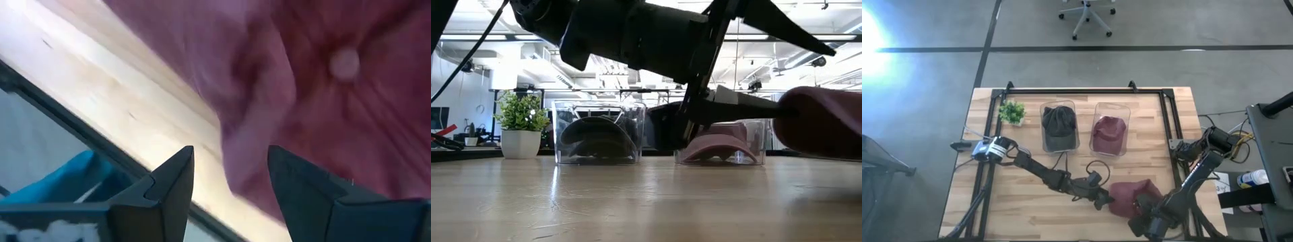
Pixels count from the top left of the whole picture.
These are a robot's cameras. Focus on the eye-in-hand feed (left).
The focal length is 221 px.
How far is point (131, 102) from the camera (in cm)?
17.9
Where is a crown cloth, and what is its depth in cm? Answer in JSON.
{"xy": [245, 164], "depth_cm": 15.1}
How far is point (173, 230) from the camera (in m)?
0.07
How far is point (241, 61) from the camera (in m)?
0.14
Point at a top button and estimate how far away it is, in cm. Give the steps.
Position in the image: (345, 61)
Opposite edges: (344, 49), (344, 81)
Span in the image = 81 - 49 = 32 px
Actual span ~ 2.0 cm
Depth = focal length * actual span / span in the image = 221 * 2.0 / 32 = 13.8 cm
